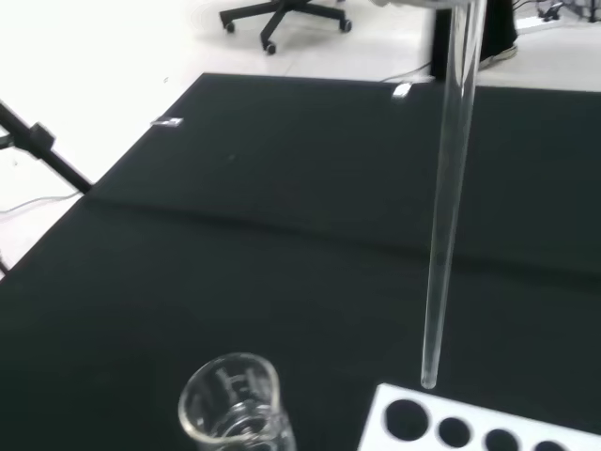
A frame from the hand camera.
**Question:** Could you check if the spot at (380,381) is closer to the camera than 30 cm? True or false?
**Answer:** false

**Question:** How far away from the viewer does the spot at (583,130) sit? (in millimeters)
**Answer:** 719 mm

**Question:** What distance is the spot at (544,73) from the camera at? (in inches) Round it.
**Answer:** 89 in

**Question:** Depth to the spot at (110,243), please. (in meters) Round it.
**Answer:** 0.68 m

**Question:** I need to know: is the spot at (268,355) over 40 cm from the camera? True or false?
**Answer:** true

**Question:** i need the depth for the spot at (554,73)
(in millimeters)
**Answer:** 2257 mm

